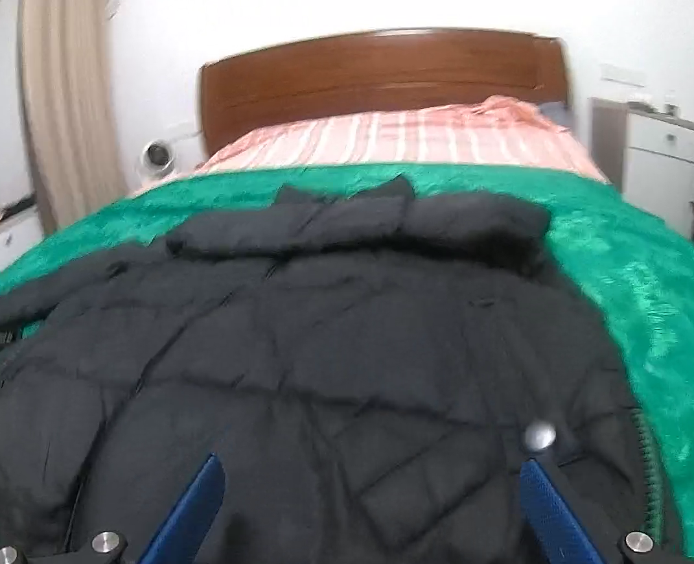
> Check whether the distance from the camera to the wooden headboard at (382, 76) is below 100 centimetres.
nope
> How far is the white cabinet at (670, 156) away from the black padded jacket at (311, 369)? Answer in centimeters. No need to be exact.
Around 178 centimetres.
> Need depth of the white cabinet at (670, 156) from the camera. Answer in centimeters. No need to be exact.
Roughly 120 centimetres from the viewpoint.
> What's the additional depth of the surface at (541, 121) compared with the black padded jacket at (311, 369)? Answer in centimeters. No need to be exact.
About 122 centimetres further away.
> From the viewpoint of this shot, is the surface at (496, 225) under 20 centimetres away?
nope
